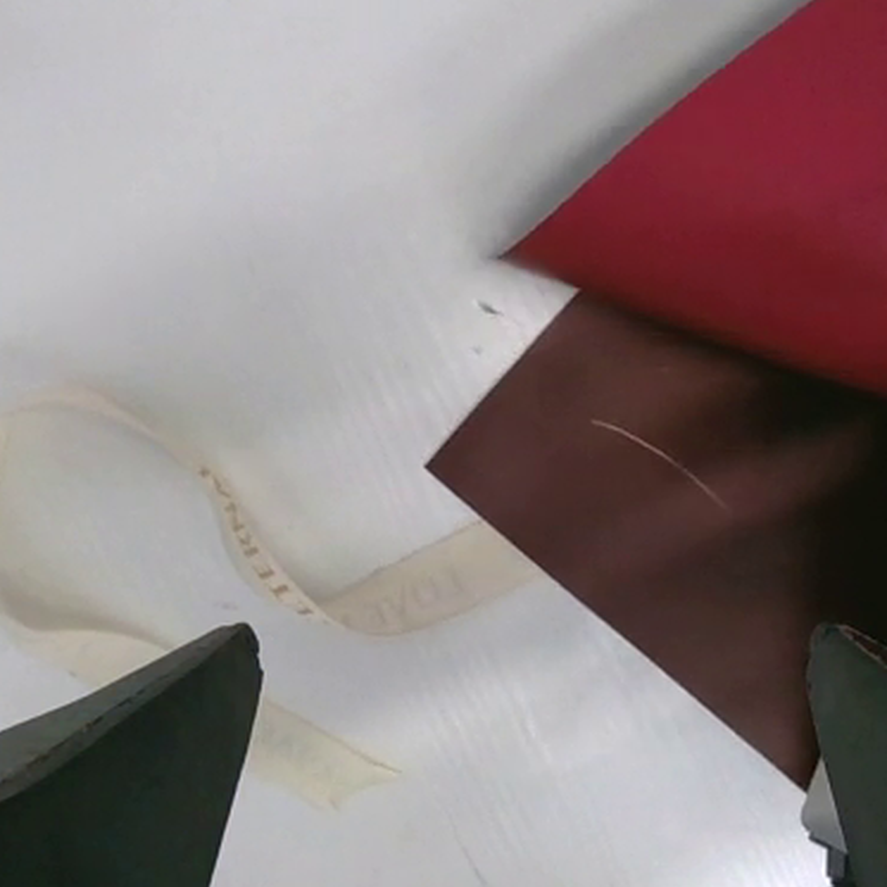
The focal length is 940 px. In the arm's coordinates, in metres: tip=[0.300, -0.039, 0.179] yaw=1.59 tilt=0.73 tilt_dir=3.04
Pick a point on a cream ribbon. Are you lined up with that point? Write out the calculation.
Cream ribbon: at (469, 567)
Spot straight below the gripper: (486, 513)
Gap right in the picture ≈ -0.006 m
Gap up in the picture ≈ -0.019 m
Picture right, in the arm's axes = (cos(yaw), sin(yaw)) = (cos(1.59), sin(1.59)) = (-0.019, 1.000)
Picture up, in the arm's axes = (-sin(yaw), cos(yaw)) = (-1.000, -0.019)
Move = gap right · picture right + gap up · picture up = -0.006 · (-0.019, 1.000) + (-0.019) · (-1.000, -0.019) = (0.019, -0.006) m
New position = tip + move = (0.300, -0.039) + (0.019, -0.006) = (0.319, -0.045) m
Distance to move = √(0.019² + (-0.006)²) = 0.01992 m
Lined up (within 0.02 m)? 0.01992 < 0.02, so yes
